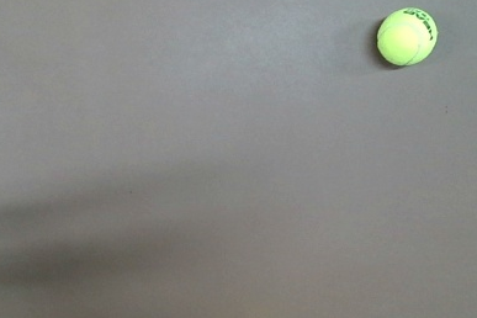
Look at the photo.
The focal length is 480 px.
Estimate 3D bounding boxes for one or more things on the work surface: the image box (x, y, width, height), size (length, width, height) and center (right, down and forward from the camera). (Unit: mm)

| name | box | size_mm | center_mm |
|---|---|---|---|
| yellow tennis ball | [377, 7, 61, 58] | [63, 60, 55] | [200, -146, 609] |

